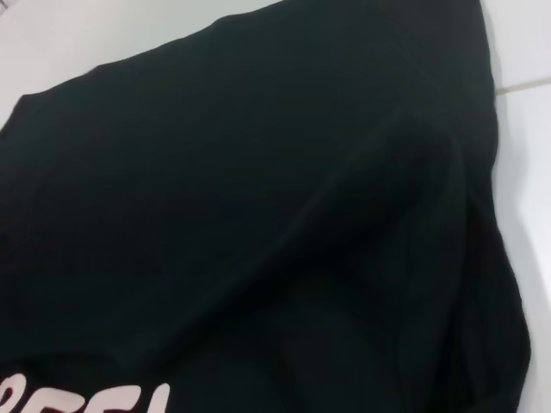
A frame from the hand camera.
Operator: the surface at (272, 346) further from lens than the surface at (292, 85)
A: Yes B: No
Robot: B
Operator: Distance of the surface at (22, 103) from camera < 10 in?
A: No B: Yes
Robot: A
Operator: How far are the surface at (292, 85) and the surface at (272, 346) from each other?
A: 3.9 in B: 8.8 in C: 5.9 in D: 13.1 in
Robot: B
